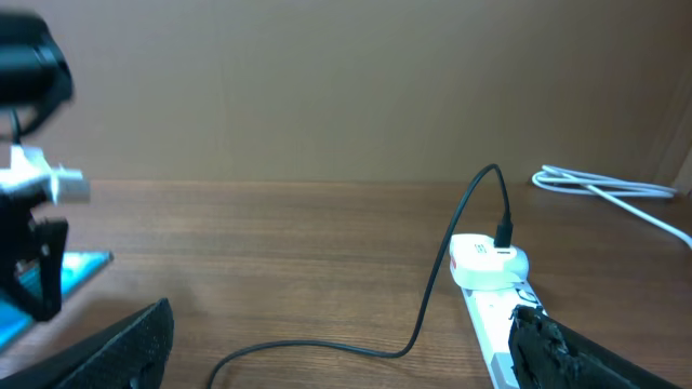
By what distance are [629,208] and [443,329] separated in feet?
1.331

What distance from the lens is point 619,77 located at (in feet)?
1.788

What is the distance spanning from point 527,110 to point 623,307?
338mm

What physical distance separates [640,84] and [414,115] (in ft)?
1.161

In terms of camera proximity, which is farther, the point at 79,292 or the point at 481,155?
the point at 481,155

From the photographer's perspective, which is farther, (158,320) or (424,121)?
(424,121)

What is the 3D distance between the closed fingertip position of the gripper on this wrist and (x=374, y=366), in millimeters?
229

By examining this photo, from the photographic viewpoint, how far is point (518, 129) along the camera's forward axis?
0.590 meters

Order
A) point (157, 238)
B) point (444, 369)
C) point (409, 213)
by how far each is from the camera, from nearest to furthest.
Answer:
1. point (444, 369)
2. point (157, 238)
3. point (409, 213)

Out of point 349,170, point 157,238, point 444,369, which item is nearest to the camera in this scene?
point 444,369

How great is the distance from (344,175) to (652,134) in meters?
0.523

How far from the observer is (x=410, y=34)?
53.2 cm

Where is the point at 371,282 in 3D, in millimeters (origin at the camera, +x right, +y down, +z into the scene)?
(32, 99, 389)

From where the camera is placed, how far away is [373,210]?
0.543 meters

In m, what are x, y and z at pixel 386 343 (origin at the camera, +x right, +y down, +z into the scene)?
(0.040, 0.135, 0.315)

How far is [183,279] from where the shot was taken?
1.307 ft

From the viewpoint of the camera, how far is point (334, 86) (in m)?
0.573

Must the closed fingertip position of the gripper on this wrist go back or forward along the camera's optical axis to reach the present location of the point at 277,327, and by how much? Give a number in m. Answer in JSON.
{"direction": "forward", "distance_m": 0.237}

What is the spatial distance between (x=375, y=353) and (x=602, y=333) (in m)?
0.213

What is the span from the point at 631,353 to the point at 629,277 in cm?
12.7

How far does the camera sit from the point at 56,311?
0.275 metres

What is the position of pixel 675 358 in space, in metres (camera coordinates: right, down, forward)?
(0.283, 0.140, 0.297)

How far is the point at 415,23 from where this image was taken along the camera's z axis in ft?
1.723

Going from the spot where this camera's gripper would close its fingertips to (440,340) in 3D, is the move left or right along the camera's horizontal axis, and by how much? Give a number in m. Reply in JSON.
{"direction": "right", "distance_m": 0.089}

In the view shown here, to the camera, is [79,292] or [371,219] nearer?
[79,292]

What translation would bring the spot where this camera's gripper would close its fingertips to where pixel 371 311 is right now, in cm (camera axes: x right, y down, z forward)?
(2.9, 8.3, 25.5)

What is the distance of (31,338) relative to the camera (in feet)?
1.059
